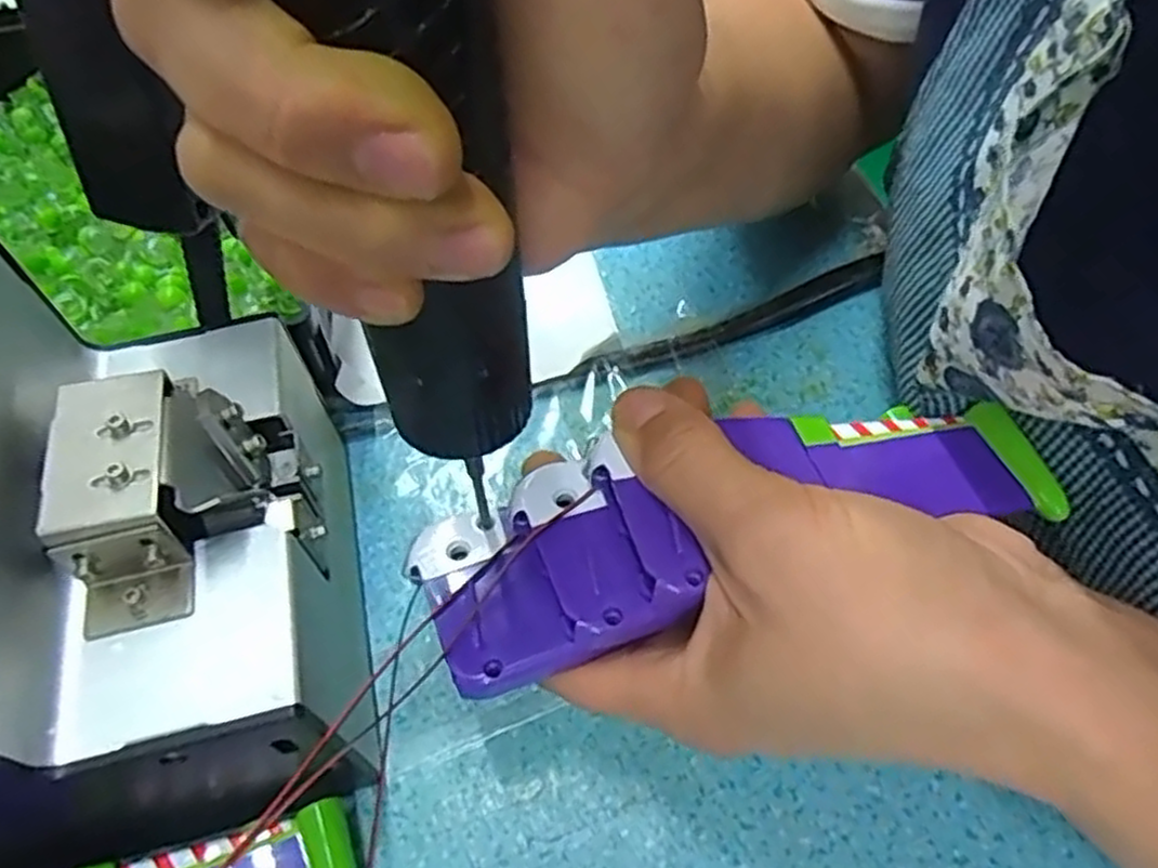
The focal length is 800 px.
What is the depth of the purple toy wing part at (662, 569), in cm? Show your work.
Opposite edges: (434, 601), (1013, 417)
True size ≈ 15.9 cm
Apparent size = √((1013 - 434)² + (601 - 417)²) = 608 px
Depth = focal length × true size / apparent size = 800 × 15.9 / 608 = 20.9 cm
